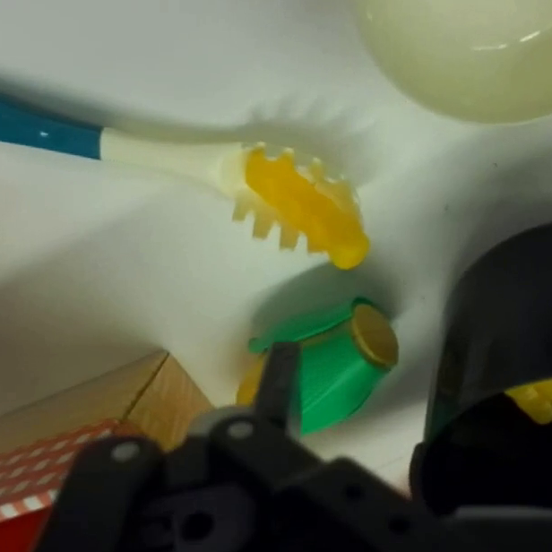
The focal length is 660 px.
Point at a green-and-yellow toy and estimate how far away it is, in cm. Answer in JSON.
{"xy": [342, 367], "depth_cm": 24.4}
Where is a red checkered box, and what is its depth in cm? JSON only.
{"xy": [41, 458], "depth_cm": 23.2}
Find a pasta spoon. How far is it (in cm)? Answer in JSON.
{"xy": [167, 152], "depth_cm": 23.5}
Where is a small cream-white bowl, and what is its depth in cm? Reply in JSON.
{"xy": [508, 35], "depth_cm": 20.8}
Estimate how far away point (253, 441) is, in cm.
11.2
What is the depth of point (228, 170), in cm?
23.7
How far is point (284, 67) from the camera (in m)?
0.222
